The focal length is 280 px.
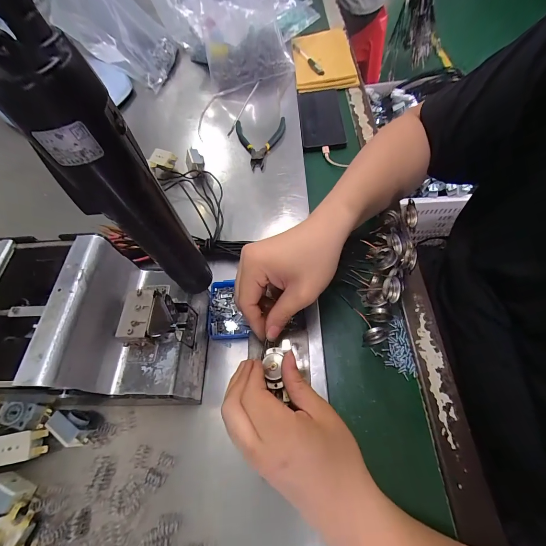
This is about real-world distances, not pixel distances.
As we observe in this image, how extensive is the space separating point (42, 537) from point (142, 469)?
98mm

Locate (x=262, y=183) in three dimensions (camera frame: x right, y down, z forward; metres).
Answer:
(-0.016, -0.143, 0.442)

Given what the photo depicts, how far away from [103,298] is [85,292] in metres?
0.02

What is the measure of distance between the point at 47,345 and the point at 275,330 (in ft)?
0.57

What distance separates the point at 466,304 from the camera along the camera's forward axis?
0.31 meters

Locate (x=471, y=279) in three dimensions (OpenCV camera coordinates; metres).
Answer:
(0.220, 0.008, 0.307)

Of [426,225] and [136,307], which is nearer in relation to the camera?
[136,307]

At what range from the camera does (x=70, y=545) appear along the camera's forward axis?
247 mm

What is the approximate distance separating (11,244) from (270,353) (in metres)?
0.25

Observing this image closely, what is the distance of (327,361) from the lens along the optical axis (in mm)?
319

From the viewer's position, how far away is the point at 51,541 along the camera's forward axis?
249 mm

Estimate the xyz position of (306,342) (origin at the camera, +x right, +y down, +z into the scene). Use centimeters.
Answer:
(3.6, 7.3, 29.1)

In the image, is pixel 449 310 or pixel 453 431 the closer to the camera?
pixel 453 431

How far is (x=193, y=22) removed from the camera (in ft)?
1.85

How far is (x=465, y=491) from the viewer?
25.5 cm

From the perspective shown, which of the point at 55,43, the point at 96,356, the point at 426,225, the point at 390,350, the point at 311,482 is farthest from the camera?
the point at 426,225

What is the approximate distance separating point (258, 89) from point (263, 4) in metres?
0.25

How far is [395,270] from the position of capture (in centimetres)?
29.0

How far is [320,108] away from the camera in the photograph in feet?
1.85

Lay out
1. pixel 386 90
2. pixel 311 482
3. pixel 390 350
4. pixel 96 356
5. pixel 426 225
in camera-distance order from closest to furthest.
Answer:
pixel 311 482
pixel 96 356
pixel 390 350
pixel 426 225
pixel 386 90

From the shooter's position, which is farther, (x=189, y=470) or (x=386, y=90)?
(x=386, y=90)

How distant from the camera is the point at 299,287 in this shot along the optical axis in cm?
25.0

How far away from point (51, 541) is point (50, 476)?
0.06m
